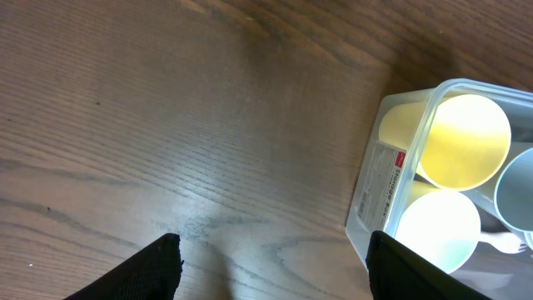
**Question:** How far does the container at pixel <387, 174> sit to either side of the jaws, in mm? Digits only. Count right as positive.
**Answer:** +101

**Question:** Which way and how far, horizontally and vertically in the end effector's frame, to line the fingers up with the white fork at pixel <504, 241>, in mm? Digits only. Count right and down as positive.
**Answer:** +282, +166

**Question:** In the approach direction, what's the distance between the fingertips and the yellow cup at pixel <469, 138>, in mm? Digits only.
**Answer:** 140

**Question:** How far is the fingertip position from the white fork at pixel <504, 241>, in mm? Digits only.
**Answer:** 369

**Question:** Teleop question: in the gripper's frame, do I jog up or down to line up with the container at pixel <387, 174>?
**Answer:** down

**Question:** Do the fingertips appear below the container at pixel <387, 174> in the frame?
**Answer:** yes

